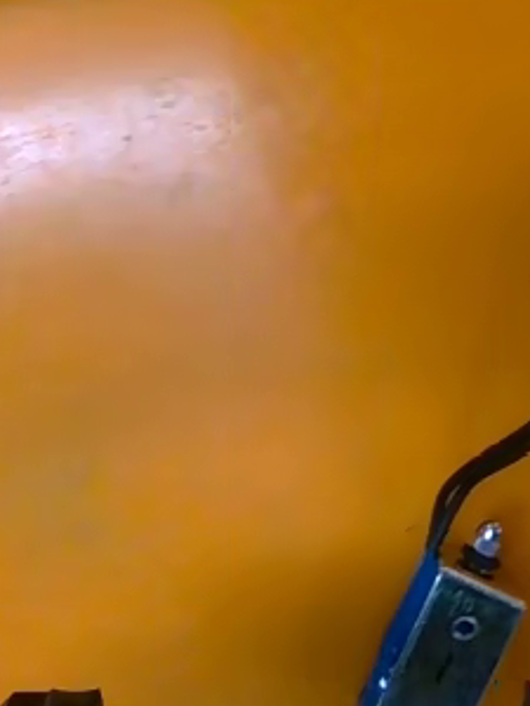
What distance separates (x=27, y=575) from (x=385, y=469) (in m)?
0.060

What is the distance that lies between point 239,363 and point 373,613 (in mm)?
45

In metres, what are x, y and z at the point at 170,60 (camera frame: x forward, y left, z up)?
(0.142, 0.015, 0.046)

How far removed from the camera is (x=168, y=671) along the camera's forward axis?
15.5 centimetres

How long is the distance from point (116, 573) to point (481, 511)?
5.9 centimetres

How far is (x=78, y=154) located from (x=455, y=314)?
2.53 inches

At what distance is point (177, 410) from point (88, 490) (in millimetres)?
19

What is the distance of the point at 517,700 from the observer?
150 mm

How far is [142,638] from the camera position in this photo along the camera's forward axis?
0.506 feet

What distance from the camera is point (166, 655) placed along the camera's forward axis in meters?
0.154

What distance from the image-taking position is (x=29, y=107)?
0.145 m

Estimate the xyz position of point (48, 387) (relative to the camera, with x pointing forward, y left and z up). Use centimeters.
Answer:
(15.0, 3.4, -0.5)

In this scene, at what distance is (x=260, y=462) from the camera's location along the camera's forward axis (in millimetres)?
149

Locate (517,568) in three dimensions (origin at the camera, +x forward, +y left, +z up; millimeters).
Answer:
(148, -40, -34)

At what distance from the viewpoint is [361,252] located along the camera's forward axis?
0.144 m

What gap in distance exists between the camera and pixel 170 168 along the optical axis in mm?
144

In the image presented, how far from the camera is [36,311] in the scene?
0.489 ft

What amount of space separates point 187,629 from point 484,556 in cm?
4.9
